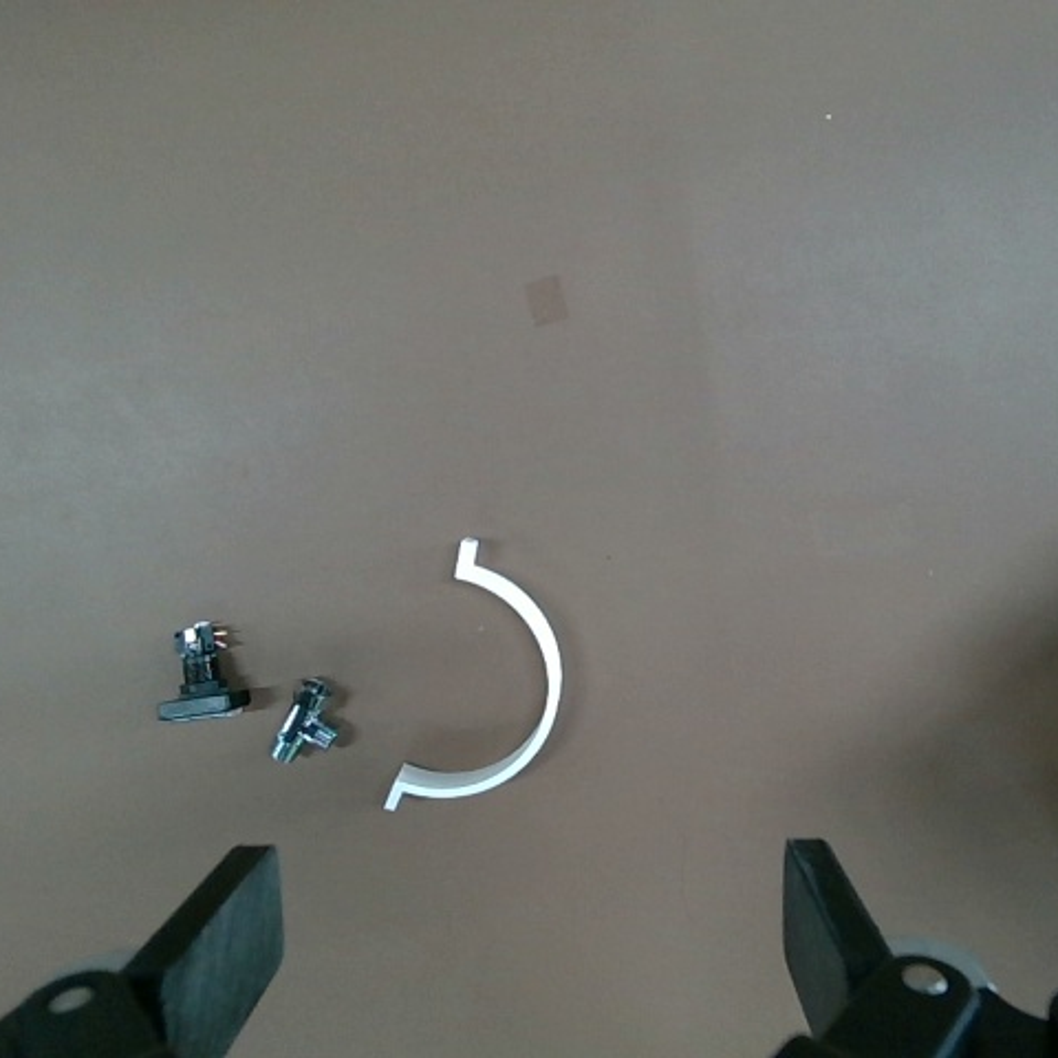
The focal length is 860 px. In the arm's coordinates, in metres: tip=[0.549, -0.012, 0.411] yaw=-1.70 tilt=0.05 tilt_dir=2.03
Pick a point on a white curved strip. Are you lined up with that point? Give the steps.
White curved strip: pixel (415, 781)
Where the gripper would land: (600, 560)
Gap right in the image ≈ -0.129 m
Gap up in the image ≈ -0.147 m
Image right, in the arm's axes = (cos(yaw), sin(yaw)) = (cos(-1.70), sin(-1.70)) = (-0.129, -0.992)
Image up, in the arm's axes = (-sin(yaw), cos(yaw)) = (0.992, -0.129)
Move = gap right × image right + gap up × image up = -0.129 × (-0.129, -0.992) + (-0.147) × (0.992, -0.129) = (-0.129, 0.147) m
Goal = tip + move = (0.549, -0.012) + (-0.129, 0.147) = (0.420, 0.135) m
Distance to move = √((-0.129)² + 0.147²) = 0.196 m
Lined up (within 0.02 m)? 0.196 ≥ 0.02, so no
